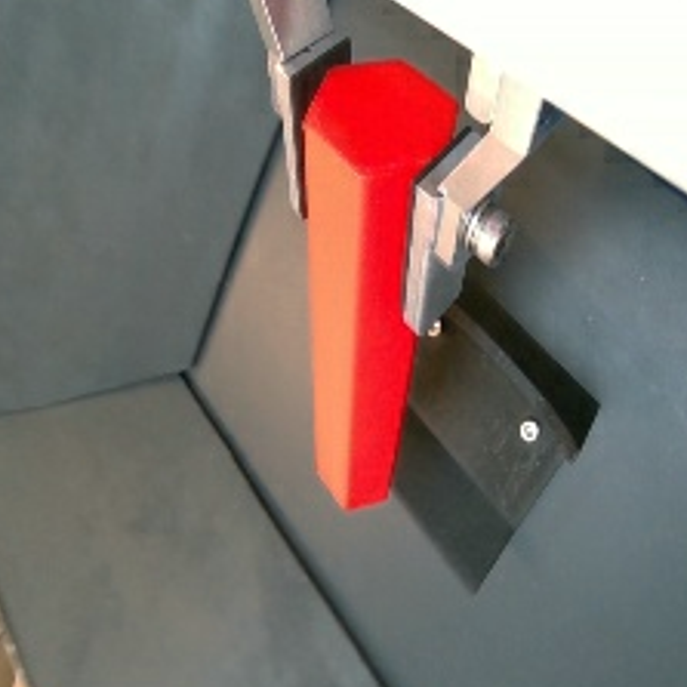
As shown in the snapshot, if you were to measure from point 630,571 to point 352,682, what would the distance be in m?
0.206

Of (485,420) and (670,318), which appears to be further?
(485,420)

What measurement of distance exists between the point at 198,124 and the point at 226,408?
0.187 m

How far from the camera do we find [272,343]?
405mm

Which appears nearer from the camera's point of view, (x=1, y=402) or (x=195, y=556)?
(x=195, y=556)

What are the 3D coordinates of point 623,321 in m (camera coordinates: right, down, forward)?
(0.154, -0.009, 0.260)

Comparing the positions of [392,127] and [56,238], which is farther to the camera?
[56,238]

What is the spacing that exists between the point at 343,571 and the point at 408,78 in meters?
0.320

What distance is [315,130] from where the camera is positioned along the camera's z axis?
11.8cm

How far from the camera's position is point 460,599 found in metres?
0.330

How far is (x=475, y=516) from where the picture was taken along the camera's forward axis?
0.301 metres

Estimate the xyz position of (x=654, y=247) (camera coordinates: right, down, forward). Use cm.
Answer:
(16.4, -3.8, 24.9)

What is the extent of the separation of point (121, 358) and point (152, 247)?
0.314 ft

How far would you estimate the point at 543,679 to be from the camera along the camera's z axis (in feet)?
0.992

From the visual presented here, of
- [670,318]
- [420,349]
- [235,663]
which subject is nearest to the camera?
[670,318]

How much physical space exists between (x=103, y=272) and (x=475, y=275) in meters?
0.313

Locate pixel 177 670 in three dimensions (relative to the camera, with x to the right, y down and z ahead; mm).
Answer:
(-130, 191, 375)

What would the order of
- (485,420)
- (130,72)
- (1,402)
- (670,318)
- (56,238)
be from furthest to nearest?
(1,402) → (56,238) → (130,72) → (485,420) → (670,318)

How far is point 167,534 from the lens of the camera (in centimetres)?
41.4

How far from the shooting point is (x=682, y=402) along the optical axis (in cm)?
24.8

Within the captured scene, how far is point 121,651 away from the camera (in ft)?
1.254

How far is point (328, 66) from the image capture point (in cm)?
12.9

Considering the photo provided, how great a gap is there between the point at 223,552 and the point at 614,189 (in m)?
0.349
